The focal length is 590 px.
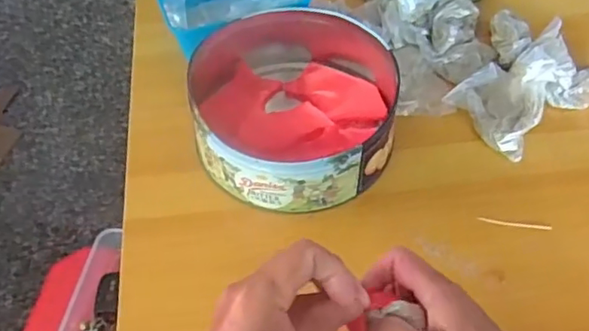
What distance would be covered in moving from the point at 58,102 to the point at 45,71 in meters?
0.116

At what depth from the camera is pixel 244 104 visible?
558 millimetres

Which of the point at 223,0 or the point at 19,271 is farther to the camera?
the point at 19,271

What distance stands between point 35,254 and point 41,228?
0.055 meters

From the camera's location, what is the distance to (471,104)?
1.914ft

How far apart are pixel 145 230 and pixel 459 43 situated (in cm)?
37.8

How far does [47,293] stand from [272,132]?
0.398 m

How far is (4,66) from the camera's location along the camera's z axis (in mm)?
1378

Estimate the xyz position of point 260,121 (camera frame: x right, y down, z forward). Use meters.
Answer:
(-0.031, -0.041, 0.540)

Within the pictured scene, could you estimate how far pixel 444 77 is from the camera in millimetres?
616

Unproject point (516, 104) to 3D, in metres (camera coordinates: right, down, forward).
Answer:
(0.215, -0.059, 0.567)

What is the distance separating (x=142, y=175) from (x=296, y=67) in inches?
7.62

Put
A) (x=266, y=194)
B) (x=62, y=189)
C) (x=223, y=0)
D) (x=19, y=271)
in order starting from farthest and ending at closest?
(x=62, y=189)
(x=19, y=271)
(x=223, y=0)
(x=266, y=194)

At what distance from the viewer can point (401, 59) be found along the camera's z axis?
2.035 feet

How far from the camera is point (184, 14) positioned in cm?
60.1

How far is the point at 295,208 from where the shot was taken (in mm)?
505

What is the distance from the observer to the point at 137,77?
628mm

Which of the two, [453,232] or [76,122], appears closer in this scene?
[453,232]

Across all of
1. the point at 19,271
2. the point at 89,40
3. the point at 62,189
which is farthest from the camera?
the point at 89,40

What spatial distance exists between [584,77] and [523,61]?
0.083 m

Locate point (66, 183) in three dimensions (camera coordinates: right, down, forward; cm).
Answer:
(-45.6, 3.7, 117.9)

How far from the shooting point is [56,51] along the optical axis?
1408mm

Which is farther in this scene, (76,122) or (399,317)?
(76,122)
